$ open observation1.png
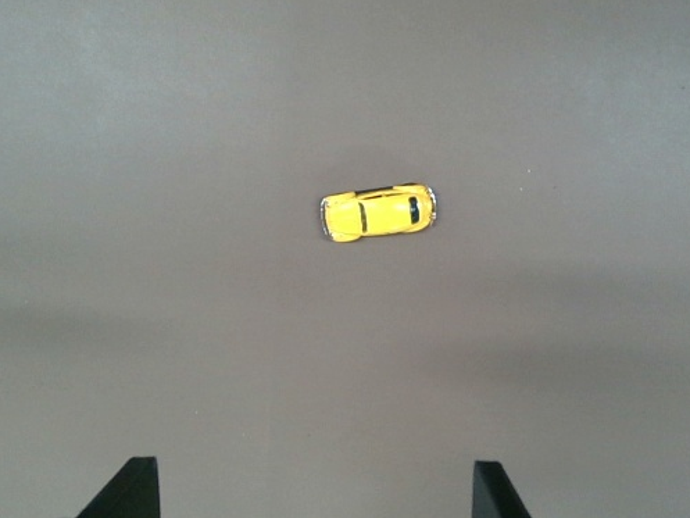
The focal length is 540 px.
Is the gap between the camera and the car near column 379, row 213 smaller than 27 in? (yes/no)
Yes.
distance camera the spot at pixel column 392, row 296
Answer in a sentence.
The camera is 22 in from the spot at pixel column 392, row 296.
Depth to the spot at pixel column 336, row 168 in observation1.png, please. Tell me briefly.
Close to 21 in.
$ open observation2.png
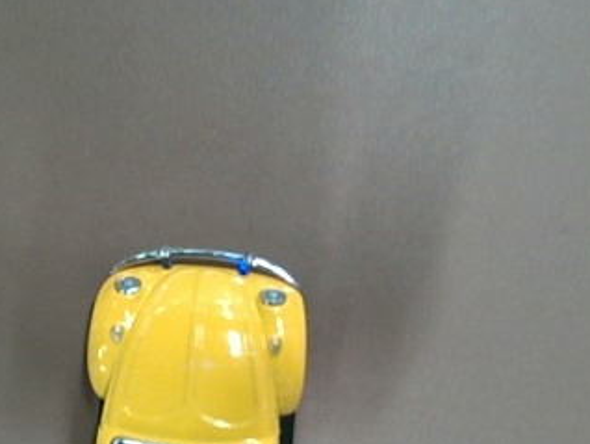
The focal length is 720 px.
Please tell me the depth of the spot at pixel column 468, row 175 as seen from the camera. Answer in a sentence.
I'd estimate 7 in.
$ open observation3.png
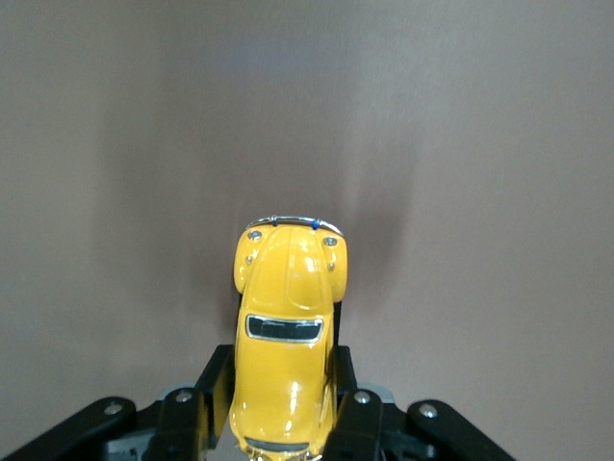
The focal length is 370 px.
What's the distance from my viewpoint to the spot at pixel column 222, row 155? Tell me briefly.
Depth: 7 in.
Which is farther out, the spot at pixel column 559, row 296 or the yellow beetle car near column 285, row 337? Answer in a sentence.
The spot at pixel column 559, row 296 is the farther one.
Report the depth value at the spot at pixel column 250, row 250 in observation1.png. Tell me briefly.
Depth: 22 in.
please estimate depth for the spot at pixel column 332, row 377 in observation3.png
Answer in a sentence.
I'd estimate 5 in.
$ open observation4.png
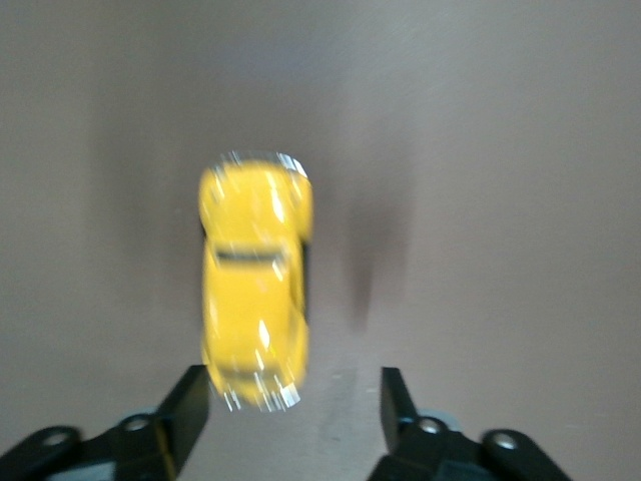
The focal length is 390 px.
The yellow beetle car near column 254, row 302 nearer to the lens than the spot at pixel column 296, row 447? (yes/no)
Yes.
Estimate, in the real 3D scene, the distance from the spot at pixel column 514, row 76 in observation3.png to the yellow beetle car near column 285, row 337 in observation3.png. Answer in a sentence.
The distance is about 6 in.
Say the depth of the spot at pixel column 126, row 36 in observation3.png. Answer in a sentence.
That's 6 in.
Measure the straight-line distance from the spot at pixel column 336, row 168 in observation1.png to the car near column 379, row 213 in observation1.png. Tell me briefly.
3 in or so.
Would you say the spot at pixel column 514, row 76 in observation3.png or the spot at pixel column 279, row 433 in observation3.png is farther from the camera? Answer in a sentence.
The spot at pixel column 514, row 76 in observation3.png is more distant.
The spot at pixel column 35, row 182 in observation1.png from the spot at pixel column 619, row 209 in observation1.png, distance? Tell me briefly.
Looks like 23 in.
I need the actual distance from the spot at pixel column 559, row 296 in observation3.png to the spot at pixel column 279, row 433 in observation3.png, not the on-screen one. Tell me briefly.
Around 6 in.
